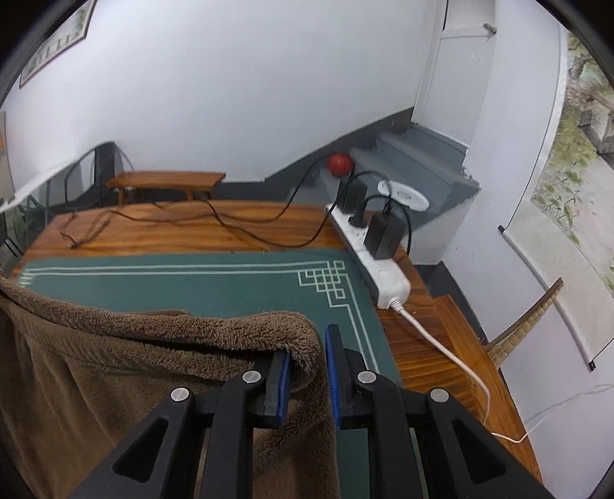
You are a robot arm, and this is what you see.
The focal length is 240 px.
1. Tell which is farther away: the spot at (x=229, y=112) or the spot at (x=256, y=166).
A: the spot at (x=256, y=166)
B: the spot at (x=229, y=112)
A
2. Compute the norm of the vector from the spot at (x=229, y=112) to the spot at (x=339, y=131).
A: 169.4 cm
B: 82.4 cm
B
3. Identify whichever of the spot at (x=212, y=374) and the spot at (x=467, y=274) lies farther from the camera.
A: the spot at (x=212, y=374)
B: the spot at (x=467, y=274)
B
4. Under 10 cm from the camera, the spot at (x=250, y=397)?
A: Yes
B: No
A
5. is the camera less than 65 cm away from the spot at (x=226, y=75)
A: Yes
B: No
B
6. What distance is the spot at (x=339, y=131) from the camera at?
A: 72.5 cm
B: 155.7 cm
B
